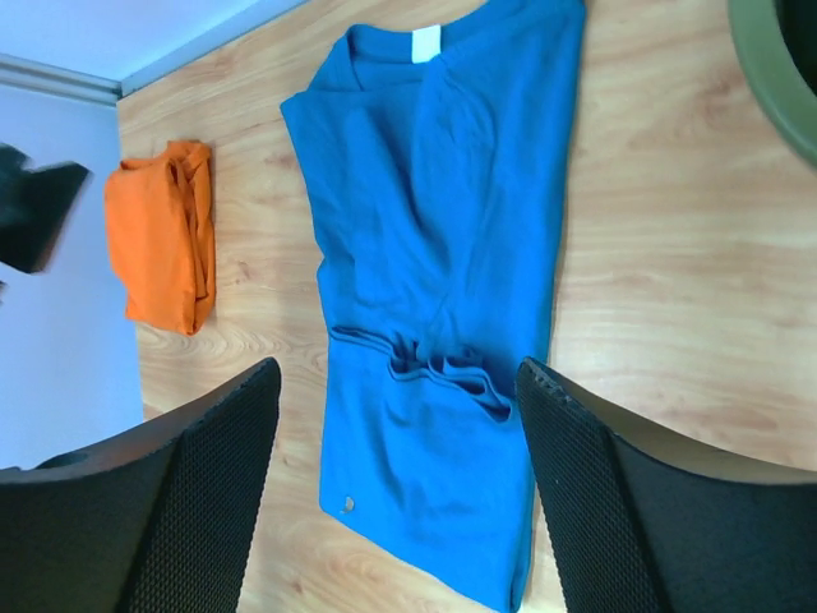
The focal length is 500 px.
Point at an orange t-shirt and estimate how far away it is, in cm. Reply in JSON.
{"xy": [167, 235], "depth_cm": 56.4}
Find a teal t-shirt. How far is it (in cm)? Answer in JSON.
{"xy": [434, 256], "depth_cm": 36.3}
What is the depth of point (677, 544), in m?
0.065
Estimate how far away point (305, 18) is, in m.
0.446
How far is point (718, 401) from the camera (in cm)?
27.4
